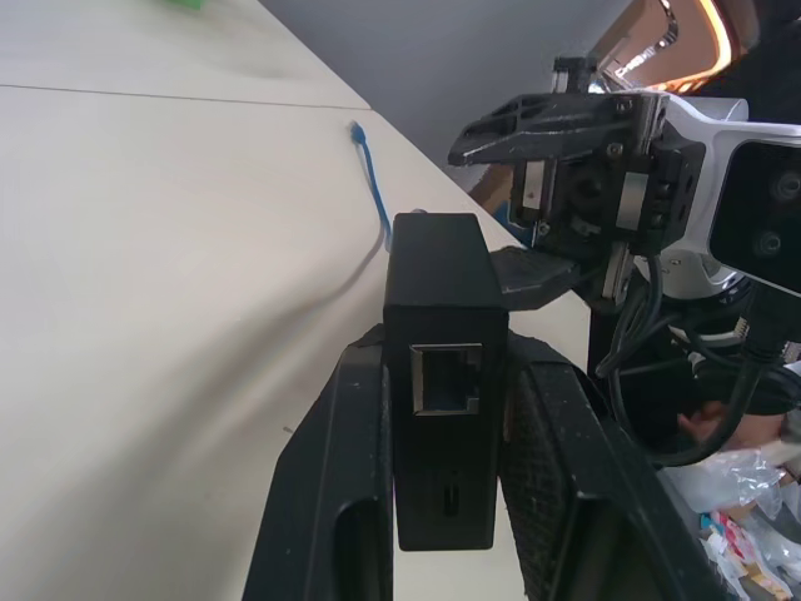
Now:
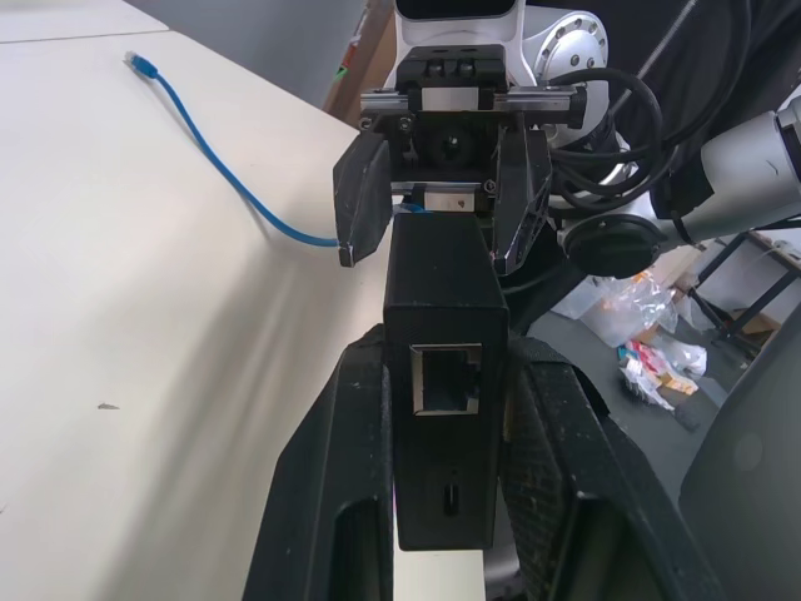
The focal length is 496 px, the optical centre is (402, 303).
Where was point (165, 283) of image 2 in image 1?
[339, 331]
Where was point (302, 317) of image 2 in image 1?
hidden
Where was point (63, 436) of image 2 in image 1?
[249, 442]
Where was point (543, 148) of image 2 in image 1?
moved
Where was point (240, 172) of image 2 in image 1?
hidden
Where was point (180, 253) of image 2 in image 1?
[354, 307]
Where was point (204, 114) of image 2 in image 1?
[387, 187]
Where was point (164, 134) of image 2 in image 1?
[355, 198]
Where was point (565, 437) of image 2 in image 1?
on the gripper
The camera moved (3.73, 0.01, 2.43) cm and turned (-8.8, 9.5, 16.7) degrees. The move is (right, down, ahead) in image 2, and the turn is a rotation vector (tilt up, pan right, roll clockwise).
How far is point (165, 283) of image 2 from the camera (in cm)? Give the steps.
Match in image 1: (339, 331)
Lens distortion: small
Without the rotation = (339, 331) rotated by (8.8, -9.5, -16.7) degrees = (254, 285)
Parallax in x = 254 - 165 = 89 px
Pixels from centre = 254 - 402 = -148 px
Depth = (focal length * move right - pixels from centre * move ahead) / parallax = (496 * 3.73 - (-148) * 2.43) / 89 = (1850.08 - (-359.64)) / 89 = 2209.72 / 89 = 24.8 cm
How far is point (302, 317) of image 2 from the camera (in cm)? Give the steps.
Match in image 1: hidden, so can't triangulate
Depth by eye ~ 27.7 cm
